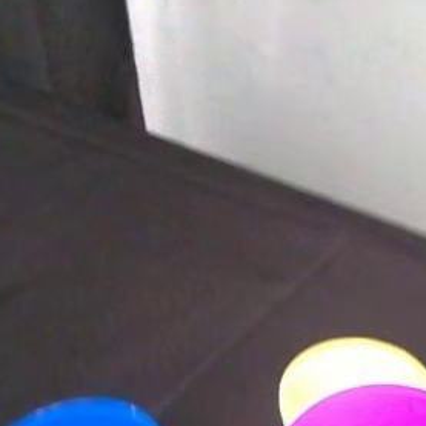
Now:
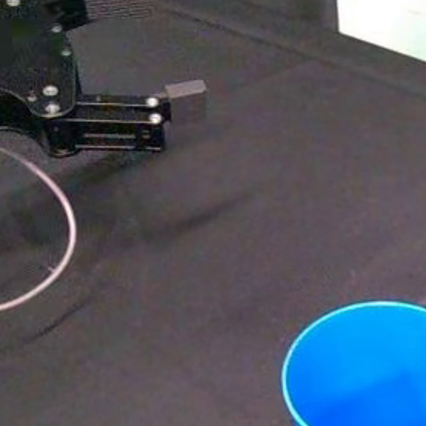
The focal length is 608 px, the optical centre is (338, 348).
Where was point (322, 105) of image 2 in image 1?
[105, 197]
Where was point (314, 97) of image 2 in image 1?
[98, 189]
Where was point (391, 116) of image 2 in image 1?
[171, 208]
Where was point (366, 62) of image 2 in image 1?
[154, 155]
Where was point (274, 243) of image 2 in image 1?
[39, 337]
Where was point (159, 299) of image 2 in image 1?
out of view
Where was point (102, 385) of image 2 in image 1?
out of view
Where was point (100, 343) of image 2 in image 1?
out of view
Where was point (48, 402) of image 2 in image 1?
out of view
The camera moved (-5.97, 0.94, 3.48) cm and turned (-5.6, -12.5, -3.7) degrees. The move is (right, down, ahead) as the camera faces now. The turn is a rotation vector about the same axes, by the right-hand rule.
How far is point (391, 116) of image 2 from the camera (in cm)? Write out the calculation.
In image 1: (171, 208)
Lens distortion: small
With the camera's turn undone = (171, 208) rotated by (5.6, 12.5, 3.7) degrees = (316, 143)
Shift in x = 316 - 391 = -75 px
Pixels from centre = 316 - 338 = -22 px
Depth = (focal length * move right - pixels from centre * move ahead) / shift = (608 * (-5.97) - (-22) * 3.48) / (-75) = (-3629.76 - (-76.56)) / (-75) = -3553.2 / (-75) = 47.4 cm
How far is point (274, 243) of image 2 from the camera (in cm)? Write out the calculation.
In image 1: (39, 337)
Lens distortion: small
With the camera's turn undone = (39, 337) rotated by (5.6, 12.5, 3.7) degrees = (191, 266)
Shift in x = 191 - 274 = -83 px
Pixels from centre = 191 - 338 = -147 px
Depth = (focal length * move right - pixels from centre * move ahead) / shift = (608 * (-5.97) - (-147) * 3.48) / (-83) = (-3629.76 - (-511.56)) / (-83) = -3118.2 / (-83) = 37.6 cm
